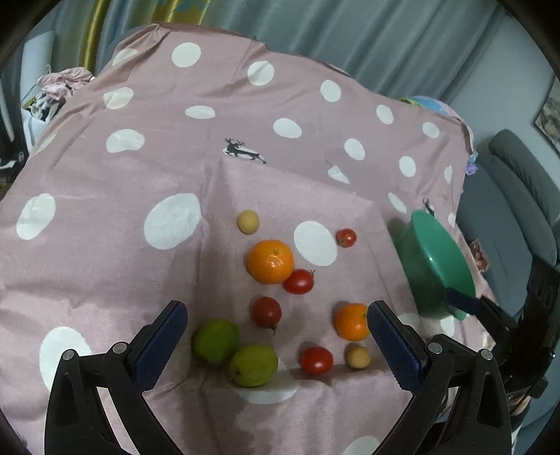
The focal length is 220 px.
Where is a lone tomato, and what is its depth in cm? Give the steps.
Pixel: (345, 237)
Opposite edges: (335, 238), (357, 238)
Span in pixels = 357 - 335 = 22 px
Physical span ≈ 3.2 cm
Depth = focal length × physical span / span in pixels = 220 × 3.2 / 22 = 32.0 cm
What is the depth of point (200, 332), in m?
0.15
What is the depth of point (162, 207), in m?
0.21
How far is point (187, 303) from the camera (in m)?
0.15
